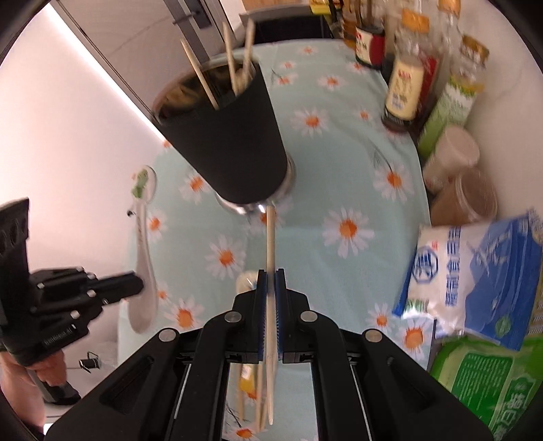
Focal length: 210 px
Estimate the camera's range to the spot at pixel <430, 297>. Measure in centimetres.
16.2cm
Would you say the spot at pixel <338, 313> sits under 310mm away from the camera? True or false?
True
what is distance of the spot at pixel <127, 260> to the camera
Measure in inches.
11.9in
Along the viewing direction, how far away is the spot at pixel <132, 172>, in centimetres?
136.8cm
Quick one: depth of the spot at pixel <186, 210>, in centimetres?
30.3cm
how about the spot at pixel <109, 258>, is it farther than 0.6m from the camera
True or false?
True
